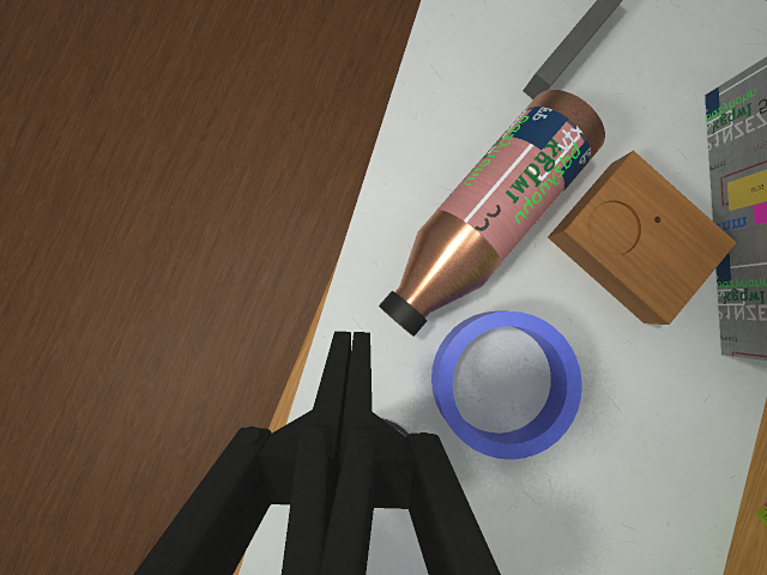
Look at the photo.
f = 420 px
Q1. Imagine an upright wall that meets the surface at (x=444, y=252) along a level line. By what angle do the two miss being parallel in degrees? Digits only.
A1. 63

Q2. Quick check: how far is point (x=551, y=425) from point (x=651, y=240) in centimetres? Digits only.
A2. 14.1

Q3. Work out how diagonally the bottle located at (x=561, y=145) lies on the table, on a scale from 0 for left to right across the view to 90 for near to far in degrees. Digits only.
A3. 49

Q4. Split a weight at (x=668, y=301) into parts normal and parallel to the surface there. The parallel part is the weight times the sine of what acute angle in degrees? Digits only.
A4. 0

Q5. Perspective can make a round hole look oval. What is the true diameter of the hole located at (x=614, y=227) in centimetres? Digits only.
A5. 3.7

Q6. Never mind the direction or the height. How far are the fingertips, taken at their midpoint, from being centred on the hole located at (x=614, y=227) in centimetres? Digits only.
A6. 18.4

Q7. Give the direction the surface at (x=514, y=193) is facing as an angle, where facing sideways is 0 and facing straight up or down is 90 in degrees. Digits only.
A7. 87

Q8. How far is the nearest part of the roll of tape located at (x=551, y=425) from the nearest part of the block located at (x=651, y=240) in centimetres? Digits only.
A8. 5.3

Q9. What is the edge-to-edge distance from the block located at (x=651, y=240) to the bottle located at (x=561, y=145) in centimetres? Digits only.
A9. 1.8

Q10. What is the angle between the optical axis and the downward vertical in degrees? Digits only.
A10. 4

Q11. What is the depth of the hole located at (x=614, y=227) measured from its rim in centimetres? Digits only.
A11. 0.3

